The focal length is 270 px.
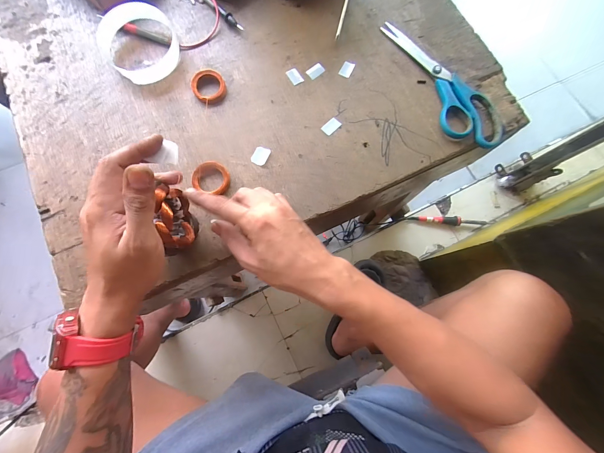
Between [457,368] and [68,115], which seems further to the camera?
[68,115]

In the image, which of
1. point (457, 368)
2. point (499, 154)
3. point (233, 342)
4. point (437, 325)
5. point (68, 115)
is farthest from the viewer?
point (499, 154)

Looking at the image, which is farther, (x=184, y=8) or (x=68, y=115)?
(x=184, y=8)

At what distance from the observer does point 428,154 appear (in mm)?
351

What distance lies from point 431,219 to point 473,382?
65.7 cm

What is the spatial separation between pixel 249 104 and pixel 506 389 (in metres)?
0.43

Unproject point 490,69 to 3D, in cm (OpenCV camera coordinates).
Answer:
(27.3, -22.7, 38.6)

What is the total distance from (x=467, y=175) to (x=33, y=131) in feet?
4.10

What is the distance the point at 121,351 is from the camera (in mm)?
243

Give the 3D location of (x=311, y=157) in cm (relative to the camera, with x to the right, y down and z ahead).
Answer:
(1.3, -9.0, 34.8)

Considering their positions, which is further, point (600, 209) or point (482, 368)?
point (600, 209)

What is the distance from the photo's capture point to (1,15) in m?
0.39

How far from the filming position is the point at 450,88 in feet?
1.21

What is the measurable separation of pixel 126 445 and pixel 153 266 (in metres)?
0.18

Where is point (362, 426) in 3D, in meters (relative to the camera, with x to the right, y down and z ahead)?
(0.082, 0.273, 0.364)

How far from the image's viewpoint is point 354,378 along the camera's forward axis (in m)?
0.48

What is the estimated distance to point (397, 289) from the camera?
81.0cm

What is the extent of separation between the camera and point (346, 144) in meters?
0.35

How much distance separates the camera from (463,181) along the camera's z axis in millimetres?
1063

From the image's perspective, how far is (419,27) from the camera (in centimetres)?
40.4

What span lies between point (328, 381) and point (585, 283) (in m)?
0.42

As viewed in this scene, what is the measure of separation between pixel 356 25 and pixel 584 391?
68.0 cm

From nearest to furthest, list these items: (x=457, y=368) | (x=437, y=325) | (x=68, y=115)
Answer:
(x=457, y=368) → (x=437, y=325) → (x=68, y=115)
